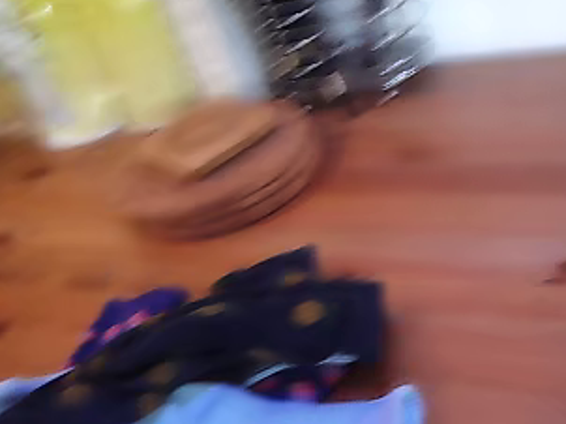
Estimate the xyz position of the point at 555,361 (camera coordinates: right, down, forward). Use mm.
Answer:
(146, 80, 447)

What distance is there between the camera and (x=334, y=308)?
46.4 cm

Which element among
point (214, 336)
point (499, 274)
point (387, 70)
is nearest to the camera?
point (214, 336)

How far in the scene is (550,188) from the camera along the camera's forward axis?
591 millimetres

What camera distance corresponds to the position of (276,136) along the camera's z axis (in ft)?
2.37

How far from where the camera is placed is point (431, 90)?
78.1 cm

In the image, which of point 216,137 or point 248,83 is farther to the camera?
point 248,83

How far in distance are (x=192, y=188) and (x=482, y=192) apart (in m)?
0.23

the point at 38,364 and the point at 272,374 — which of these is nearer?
the point at 272,374

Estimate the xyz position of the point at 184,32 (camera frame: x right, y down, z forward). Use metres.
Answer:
(-0.093, -0.168, 0.829)

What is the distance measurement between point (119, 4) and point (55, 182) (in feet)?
0.62

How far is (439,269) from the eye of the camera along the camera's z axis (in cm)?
55.1

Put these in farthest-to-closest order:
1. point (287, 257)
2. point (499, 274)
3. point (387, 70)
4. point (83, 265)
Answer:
1. point (387, 70)
2. point (83, 265)
3. point (287, 257)
4. point (499, 274)

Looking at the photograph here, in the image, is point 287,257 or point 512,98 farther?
point 512,98

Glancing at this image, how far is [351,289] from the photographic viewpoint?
0.49 meters

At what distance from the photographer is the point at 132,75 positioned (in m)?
0.88

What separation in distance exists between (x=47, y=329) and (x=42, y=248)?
0.14 meters

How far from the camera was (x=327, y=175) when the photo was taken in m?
0.71

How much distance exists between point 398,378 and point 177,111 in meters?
0.50

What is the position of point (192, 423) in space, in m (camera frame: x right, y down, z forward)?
(-0.048, 0.110, 0.436)

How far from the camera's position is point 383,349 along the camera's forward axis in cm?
50.0

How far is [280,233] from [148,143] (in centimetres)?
17.2

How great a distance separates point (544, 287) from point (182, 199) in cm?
30.3
